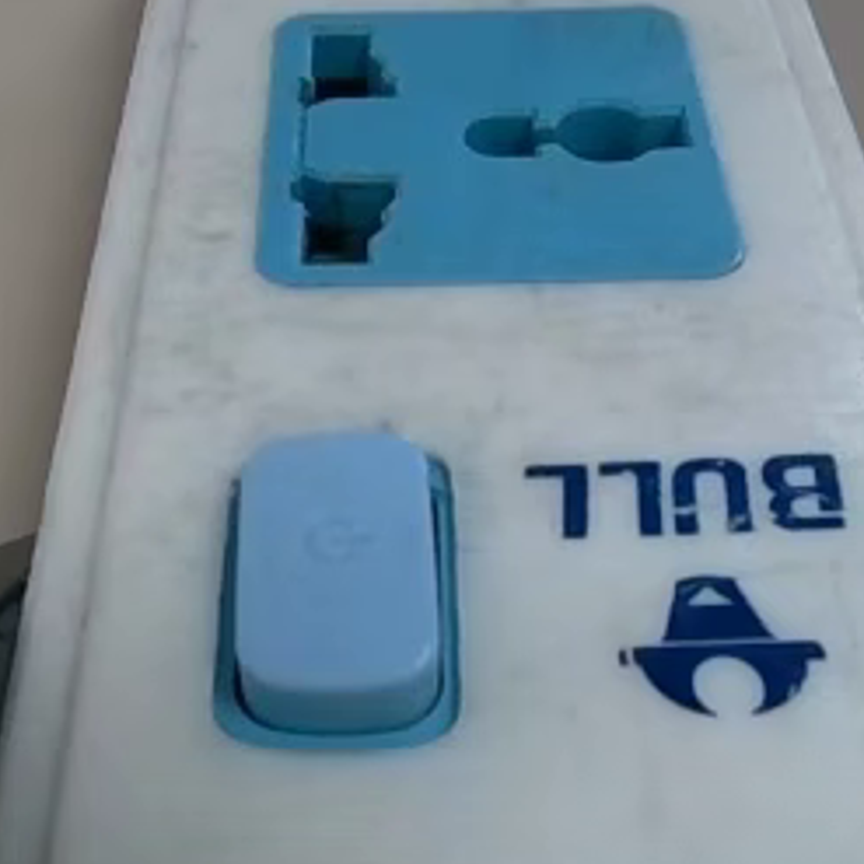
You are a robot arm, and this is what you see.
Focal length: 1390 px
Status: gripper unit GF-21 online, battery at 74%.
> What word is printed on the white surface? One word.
BULL
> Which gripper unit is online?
Gripper unit GF-21 is online.
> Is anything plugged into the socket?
No, the socket is empty.
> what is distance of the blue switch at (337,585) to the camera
7.1 cm.
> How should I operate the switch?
Press straight down on the top of the switch with gentle, steady force.
